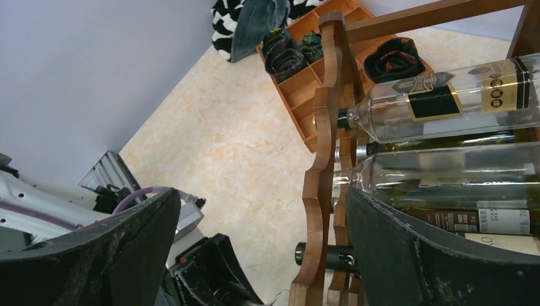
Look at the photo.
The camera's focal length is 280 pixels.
Relative to the camera, the spot at pixel (362, 149) sits at a depth of 14.6 inches.
Relative to the camera, the spot at pixel (187, 140) sits at a depth of 29.9 inches.
Relative to the camera, the spot at pixel (467, 280) sits at a depth of 2.3 inches.
Relative to the camera, the spot at pixel (165, 213) sits at a depth of 5.0 inches.
Relative to the camera, the spot at pixel (203, 259) sits at a depth of 13.0 inches.
Relative to the camera, the spot at pixel (20, 196) sits at a depth of 13.5 inches.
The camera is separated from the spot at pixel (133, 35) by 31.8 inches.
Between the spot at pixel (203, 259) and the spot at pixel (20, 196), the distance is 9.7 inches.
